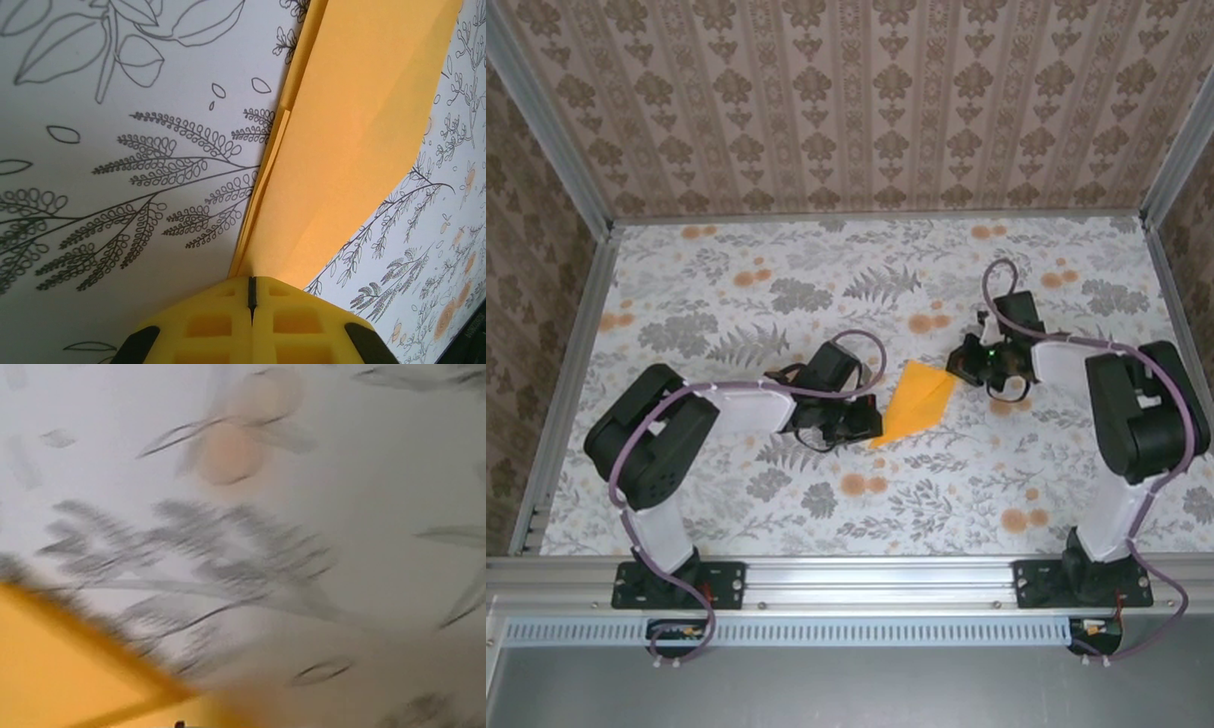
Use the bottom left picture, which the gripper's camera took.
Input: Is the sheet near 41,684 or the spot at pixel 279,489 the nearer one?
Output: spot at pixel 279,489
Input: Is the spot at pixel 466,387 or the spot at pixel 178,381 the nearer one?
Output: spot at pixel 466,387
Input: Is the spot at pixel 410,568 or the spot at pixel 4,715 the nearer one?
Output: spot at pixel 410,568
